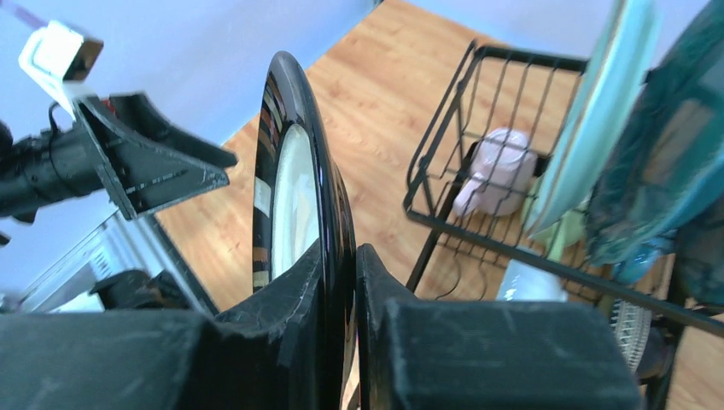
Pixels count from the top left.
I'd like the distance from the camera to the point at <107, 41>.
Around 572 millimeters.
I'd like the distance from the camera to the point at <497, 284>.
Around 502 millimeters.
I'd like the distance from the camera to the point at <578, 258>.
Around 463 millimeters.
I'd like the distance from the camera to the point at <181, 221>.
Around 701 millimeters.
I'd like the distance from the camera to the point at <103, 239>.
Around 728 millimeters.
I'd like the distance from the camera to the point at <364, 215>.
Around 606 millimeters.
